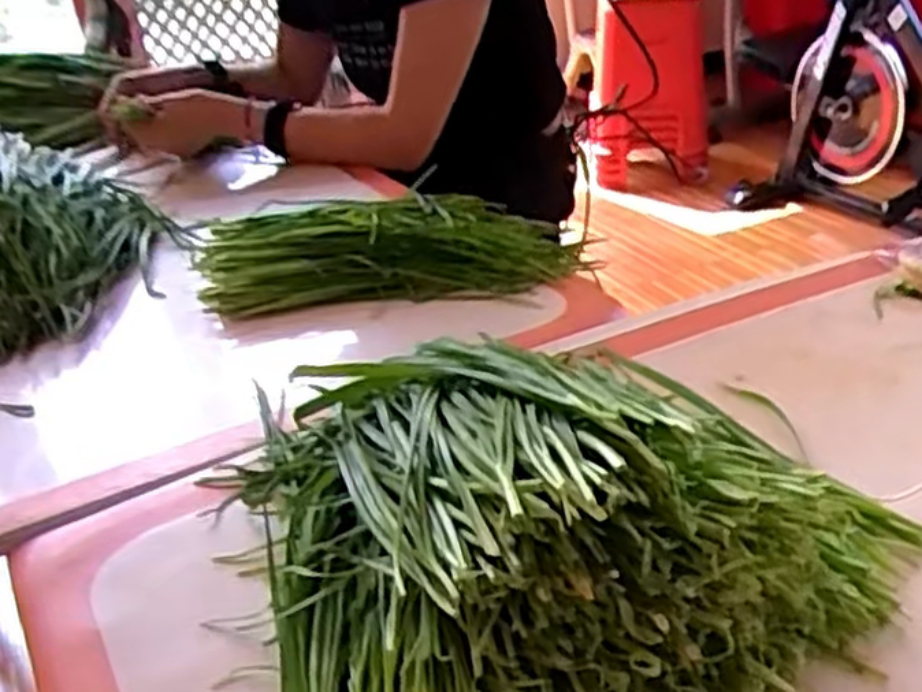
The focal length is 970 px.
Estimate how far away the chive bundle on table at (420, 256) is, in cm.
84.1
